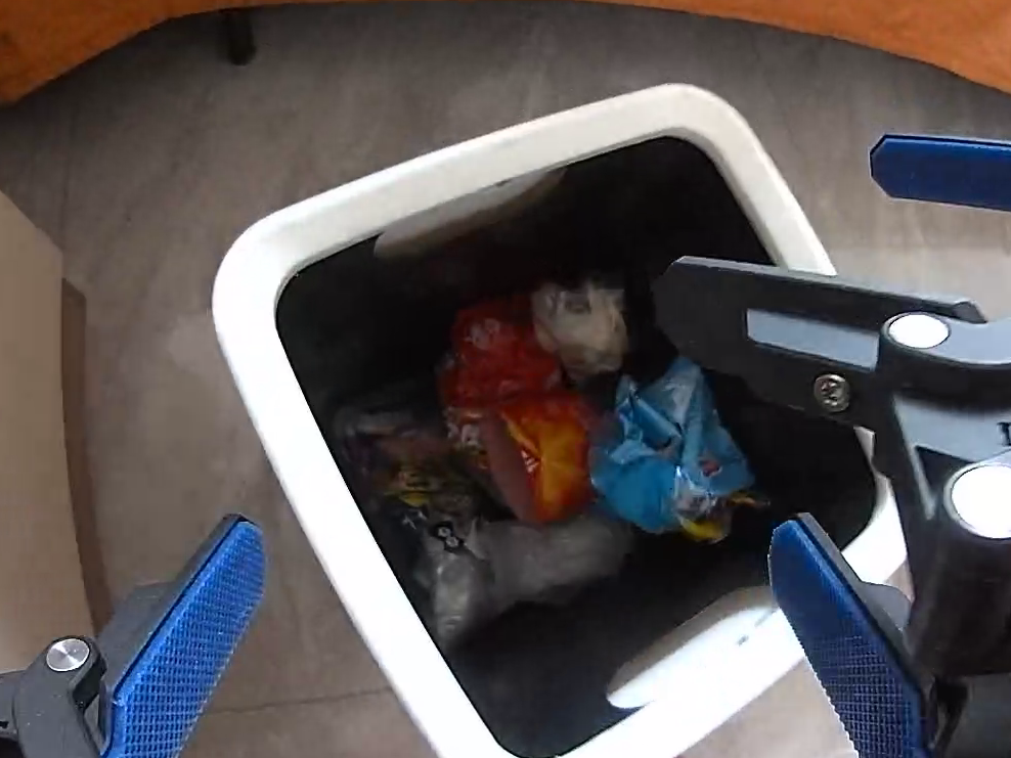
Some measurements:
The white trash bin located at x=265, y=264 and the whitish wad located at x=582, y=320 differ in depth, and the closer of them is the white trash bin.
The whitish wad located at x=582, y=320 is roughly 51 mm across.
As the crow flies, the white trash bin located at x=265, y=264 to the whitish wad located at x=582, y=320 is 205 mm.
